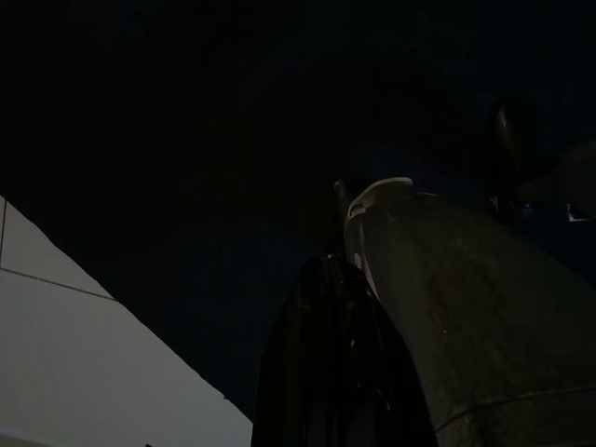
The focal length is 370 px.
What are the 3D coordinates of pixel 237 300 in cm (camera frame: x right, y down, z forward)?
(-10.3, 12.3, 60.0)

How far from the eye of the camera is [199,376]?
605 mm

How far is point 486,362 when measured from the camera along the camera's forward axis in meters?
0.088

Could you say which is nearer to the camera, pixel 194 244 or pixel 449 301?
pixel 449 301

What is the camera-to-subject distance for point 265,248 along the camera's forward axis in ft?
1.879

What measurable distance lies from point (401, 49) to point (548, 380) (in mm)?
514

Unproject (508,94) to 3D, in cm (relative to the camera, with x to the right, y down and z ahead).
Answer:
(29.9, -18.7, 52.4)

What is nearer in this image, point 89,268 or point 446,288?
point 446,288

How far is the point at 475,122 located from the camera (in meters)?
0.536

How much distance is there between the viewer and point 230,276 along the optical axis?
586mm

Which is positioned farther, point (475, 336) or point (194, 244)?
point (194, 244)

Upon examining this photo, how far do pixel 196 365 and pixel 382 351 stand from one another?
2.080 ft

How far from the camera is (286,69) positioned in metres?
0.514

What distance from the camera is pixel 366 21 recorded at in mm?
497

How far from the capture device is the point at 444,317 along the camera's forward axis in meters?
0.101

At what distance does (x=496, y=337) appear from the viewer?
0.092m

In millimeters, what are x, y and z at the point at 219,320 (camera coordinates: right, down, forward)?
(-134, 160, 613)

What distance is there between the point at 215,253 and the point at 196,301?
92mm

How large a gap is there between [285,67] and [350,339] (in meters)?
0.504

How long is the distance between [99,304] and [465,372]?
2.066 feet

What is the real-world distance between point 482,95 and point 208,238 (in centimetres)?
45.7
